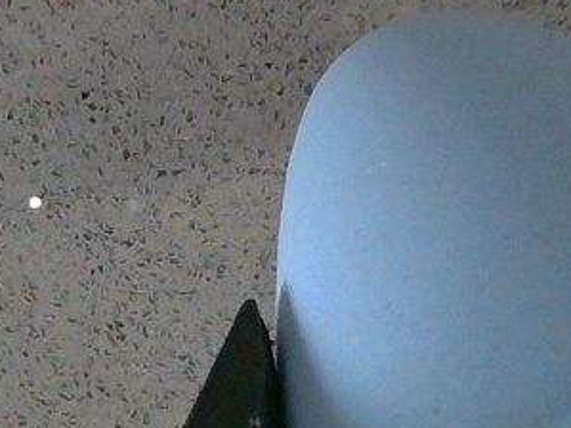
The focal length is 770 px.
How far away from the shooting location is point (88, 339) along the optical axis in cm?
23.3

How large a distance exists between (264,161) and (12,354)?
99 mm

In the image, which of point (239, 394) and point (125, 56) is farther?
point (125, 56)

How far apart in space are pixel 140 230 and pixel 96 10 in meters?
0.067

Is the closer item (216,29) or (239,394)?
(239,394)

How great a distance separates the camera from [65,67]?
223 millimetres

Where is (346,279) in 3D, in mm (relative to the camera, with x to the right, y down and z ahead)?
(6, 7, 85)

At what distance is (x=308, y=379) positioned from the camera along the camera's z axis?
8.2 centimetres

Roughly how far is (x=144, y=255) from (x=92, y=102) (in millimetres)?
49

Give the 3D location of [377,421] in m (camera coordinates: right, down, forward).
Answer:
(0.008, 0.018, 0.069)

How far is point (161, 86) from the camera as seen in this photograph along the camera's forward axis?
224 millimetres

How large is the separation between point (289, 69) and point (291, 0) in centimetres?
2.0

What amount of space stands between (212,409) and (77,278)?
6.39 inches

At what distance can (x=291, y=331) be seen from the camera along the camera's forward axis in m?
0.091

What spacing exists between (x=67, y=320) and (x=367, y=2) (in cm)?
13.1

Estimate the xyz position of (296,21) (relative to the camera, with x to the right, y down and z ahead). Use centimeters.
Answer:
(0.3, -5.6, 22.1)

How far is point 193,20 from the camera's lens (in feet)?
0.726

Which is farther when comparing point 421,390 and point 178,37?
point 178,37

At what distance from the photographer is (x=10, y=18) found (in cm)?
22.1

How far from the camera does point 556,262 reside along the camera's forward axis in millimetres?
71

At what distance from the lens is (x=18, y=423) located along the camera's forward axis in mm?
236
